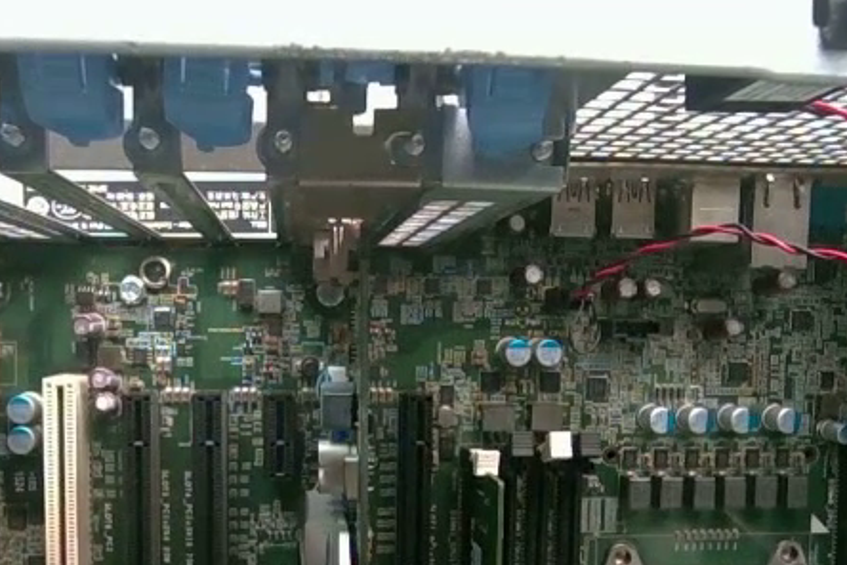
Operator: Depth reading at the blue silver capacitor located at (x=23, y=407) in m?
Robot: ~0.215 m
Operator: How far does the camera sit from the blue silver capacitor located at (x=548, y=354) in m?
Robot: ~0.224 m
